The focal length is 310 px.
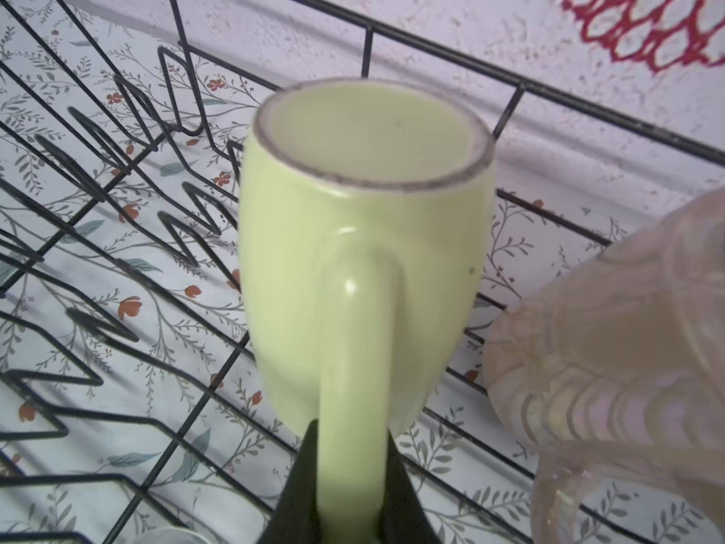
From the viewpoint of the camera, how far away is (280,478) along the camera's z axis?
175 mm

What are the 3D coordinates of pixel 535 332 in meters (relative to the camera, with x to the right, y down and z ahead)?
(0.078, 0.026, 0.142)

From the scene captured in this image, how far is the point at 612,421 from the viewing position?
0.104 m

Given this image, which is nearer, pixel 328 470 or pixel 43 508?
pixel 328 470

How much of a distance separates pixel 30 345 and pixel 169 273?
0.091m

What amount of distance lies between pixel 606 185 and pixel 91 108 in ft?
1.564

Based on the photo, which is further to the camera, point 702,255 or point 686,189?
point 686,189

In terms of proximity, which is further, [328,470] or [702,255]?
[702,255]

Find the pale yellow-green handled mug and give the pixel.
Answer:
[364, 264]

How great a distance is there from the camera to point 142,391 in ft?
0.604

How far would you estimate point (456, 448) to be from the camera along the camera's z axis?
0.189m

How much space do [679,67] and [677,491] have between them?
10.01 inches

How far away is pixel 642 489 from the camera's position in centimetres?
19.0

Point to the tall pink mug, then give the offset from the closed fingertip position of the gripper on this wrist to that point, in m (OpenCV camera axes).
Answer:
[647, 352], offset (0.086, -0.027, -0.005)

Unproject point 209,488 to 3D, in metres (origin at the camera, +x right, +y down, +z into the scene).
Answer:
(-0.086, 0.113, 0.170)

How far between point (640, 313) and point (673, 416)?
2.6 cm

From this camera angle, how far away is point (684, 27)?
196 millimetres

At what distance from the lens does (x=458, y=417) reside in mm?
196

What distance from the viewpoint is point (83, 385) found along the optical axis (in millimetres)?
183
